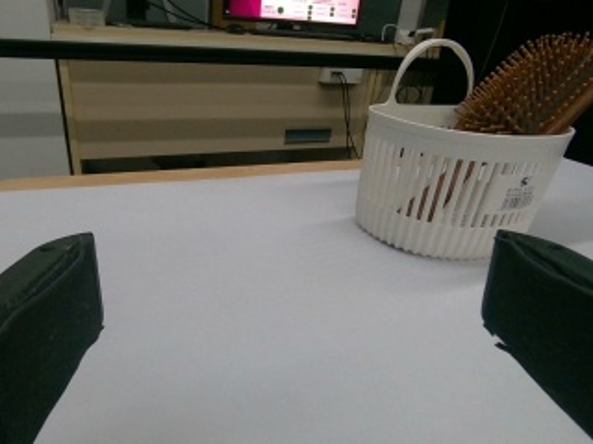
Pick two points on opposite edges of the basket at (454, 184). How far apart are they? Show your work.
Actual span ≈ 15.4 cm
Edges: (369, 107), (530, 220)
Span in the image = √((530 − 369)² + (220 − 107)²) = 197 px
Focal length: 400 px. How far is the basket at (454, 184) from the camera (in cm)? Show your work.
Depth = focal length × actual span / span in the image = 400 × 15.4 / 197 = 31.3 cm
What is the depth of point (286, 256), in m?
0.31
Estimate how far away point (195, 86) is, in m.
1.39
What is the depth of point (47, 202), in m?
0.36
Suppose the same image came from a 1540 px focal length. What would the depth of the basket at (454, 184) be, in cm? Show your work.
Depth = focal length × actual span / span in the image = 1540 × 15.4 / 197 = 120.4 cm
